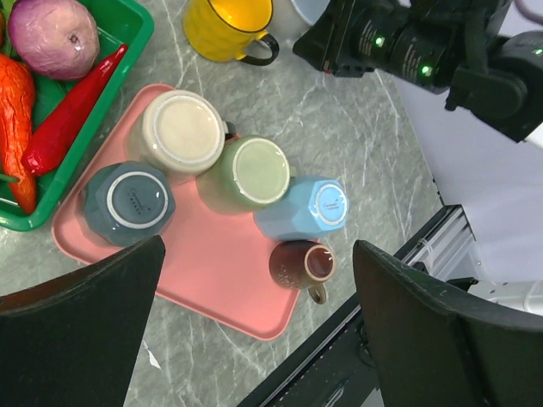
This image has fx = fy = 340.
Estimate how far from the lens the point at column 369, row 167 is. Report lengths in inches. 23.2
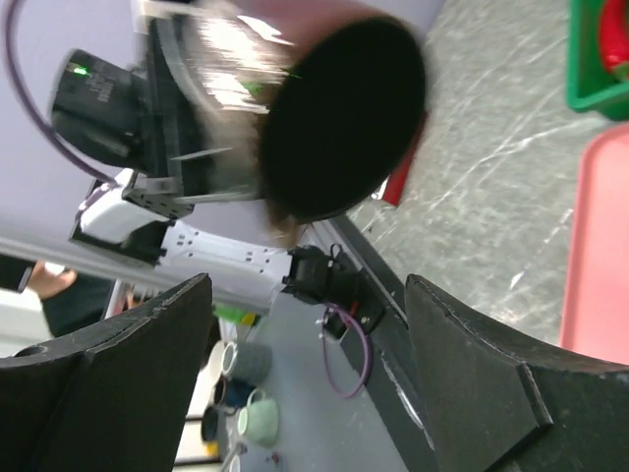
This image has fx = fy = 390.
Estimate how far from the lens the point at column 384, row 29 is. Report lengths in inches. 4.1
